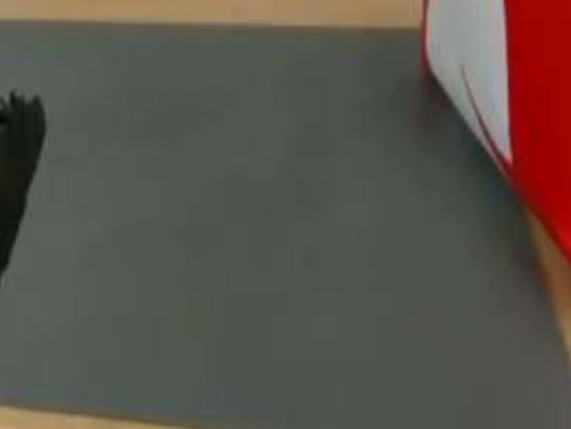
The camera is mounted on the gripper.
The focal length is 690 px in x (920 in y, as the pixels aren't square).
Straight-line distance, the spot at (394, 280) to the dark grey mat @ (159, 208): 0.117 meters.
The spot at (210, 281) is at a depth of 0.284 meters.
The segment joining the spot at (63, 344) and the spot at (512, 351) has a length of 0.160 meters.
